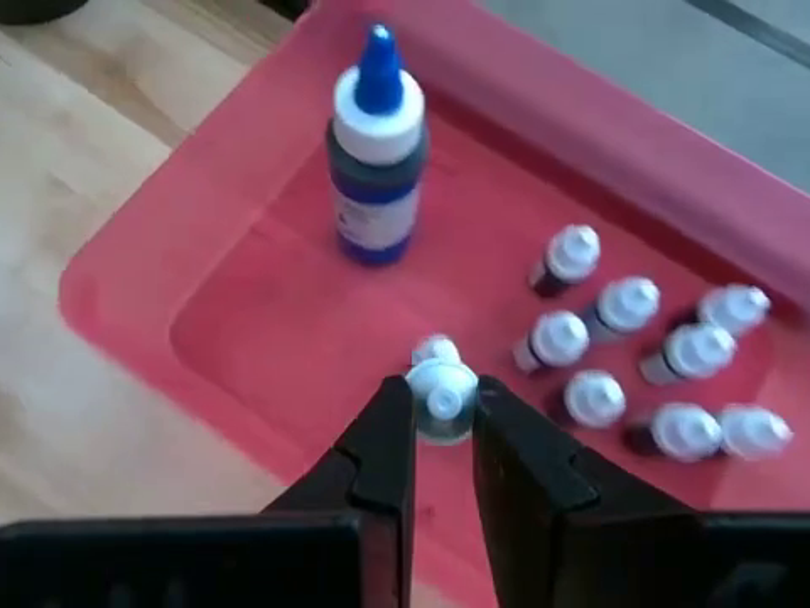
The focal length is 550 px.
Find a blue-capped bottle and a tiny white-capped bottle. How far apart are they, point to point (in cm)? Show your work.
Blue-capped bottle: at (375, 137), depth ~ 16.1 cm
Tiny white-capped bottle: at (550, 347), depth ~ 20.4 cm
Gap across the image ~ 9.1 cm
Depth gap = 20.4 - 16.1 = 4.3 cm
Total distance = sqrt(gap across the image**2 + depth gap**2) = sqrt(9.1**2 + 4.3**2) = 10.1 cm
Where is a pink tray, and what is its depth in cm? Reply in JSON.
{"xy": [218, 294], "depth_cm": 24.1}
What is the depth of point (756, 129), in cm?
108.9
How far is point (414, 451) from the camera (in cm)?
8.0
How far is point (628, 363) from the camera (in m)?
0.240
